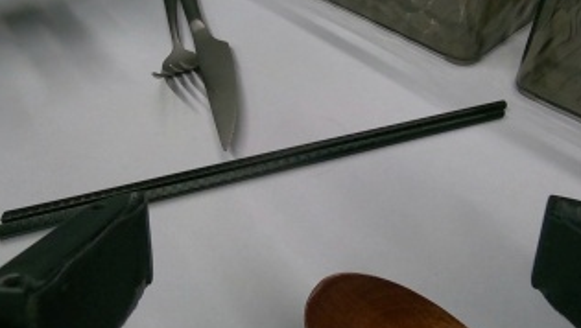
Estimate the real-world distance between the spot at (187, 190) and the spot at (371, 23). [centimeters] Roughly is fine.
roughly 15 cm

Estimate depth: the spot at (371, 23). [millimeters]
I'd estimate 247 mm.

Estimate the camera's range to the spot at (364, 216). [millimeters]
I'd say 159 mm.

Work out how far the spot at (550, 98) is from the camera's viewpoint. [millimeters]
Its depth is about 178 mm.

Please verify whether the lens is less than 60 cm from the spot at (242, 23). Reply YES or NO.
YES

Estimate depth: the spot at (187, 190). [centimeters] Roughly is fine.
Roughly 18 cm.

